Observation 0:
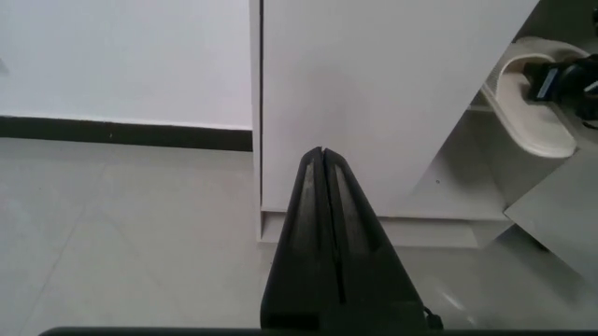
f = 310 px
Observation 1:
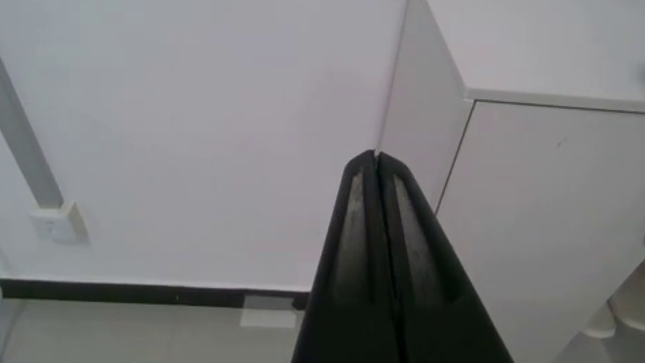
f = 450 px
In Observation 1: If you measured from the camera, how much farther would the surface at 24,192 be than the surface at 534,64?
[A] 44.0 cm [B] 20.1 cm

[A]

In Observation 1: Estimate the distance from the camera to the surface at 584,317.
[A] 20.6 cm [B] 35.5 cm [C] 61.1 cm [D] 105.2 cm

[C]

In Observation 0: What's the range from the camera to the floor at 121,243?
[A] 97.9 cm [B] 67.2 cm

[B]

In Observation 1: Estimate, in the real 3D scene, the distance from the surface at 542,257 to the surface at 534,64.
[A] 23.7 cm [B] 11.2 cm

[A]

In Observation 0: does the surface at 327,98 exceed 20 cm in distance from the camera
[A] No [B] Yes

[B]

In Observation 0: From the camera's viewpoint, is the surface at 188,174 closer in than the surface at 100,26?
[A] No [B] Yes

[A]

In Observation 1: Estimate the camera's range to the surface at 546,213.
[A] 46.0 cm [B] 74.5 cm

[A]

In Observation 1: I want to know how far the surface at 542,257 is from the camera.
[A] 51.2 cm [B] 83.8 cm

[A]

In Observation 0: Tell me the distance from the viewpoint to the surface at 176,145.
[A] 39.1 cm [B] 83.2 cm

[B]

